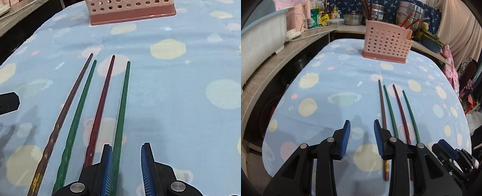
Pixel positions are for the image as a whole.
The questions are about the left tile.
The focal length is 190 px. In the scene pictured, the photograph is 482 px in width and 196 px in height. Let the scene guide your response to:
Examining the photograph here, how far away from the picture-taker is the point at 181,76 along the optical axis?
224mm

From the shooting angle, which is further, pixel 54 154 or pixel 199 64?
pixel 199 64

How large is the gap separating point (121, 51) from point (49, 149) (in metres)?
0.178

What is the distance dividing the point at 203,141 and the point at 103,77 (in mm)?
152

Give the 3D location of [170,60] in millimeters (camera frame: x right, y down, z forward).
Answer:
(68, -51, 250)

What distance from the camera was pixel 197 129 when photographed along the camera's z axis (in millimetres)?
169

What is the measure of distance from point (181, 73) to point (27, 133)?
20.3 centimetres

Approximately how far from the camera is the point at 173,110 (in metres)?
0.192

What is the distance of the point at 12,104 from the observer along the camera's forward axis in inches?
6.79

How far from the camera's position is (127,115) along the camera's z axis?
0.200 m

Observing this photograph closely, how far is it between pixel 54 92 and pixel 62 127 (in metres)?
0.069

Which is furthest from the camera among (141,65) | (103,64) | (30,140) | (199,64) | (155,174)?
(103,64)

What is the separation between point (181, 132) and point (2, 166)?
20.5 centimetres

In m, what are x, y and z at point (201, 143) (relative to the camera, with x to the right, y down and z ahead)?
(0.072, 0.041, 0.158)

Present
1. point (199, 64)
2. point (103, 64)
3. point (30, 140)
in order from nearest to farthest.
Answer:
point (30, 140) < point (199, 64) < point (103, 64)

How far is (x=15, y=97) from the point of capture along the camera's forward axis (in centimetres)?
17.7

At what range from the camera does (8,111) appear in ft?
0.540

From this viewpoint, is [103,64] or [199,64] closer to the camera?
[199,64]

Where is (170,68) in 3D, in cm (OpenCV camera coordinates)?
(6.4, -3.9, 23.9)

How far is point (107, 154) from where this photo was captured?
0.352ft

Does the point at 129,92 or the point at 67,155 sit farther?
the point at 129,92

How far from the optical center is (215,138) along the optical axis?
0.516 ft

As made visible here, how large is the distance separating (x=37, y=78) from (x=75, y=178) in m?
0.197
